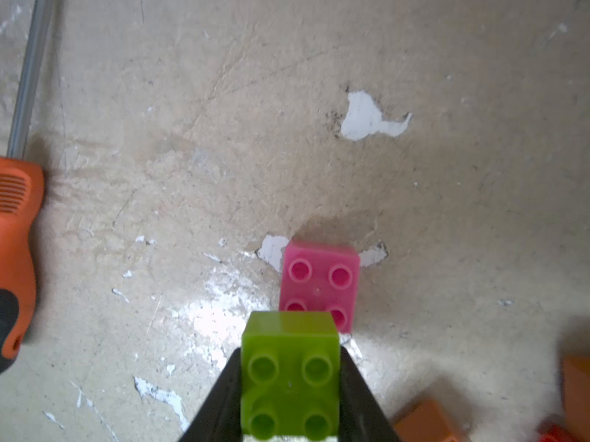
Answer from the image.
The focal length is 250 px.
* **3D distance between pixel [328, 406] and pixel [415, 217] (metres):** 0.082
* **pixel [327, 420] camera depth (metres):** 0.078
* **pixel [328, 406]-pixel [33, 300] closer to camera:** pixel [328, 406]
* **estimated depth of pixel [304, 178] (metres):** 0.121
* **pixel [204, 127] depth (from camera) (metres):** 0.123
